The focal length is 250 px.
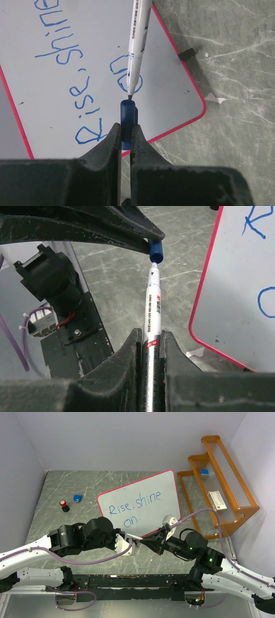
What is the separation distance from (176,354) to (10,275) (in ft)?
2.287

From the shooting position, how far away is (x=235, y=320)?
1.125 feet

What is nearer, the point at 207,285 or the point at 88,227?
the point at 88,227

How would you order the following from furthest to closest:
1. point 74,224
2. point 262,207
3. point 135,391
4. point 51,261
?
point 51,261 > point 262,207 > point 74,224 > point 135,391

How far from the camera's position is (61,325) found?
1.744ft

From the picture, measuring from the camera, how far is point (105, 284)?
58.0cm

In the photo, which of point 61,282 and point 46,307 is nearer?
point 61,282

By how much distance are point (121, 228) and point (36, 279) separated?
0.974 feet

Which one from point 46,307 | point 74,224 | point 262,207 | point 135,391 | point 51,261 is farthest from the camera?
point 46,307

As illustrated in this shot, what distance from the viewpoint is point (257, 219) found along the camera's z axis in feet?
0.961

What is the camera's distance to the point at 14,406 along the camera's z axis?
0.112ft

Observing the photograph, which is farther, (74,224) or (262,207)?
(262,207)

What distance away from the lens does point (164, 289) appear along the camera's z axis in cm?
51.8

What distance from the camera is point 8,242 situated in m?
0.155

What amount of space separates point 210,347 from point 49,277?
0.956 feet

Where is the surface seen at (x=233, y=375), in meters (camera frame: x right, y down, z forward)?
(0.013, 0.009, 0.034)

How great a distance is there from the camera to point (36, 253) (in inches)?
17.61

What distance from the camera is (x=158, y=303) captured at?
6.16 inches

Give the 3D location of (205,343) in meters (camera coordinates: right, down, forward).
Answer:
(0.106, 0.054, 0.387)

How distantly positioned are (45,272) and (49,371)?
0.179 meters

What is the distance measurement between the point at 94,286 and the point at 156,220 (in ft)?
0.815

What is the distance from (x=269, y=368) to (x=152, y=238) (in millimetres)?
246

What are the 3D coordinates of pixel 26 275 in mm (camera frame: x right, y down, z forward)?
(-179, -54, 433)
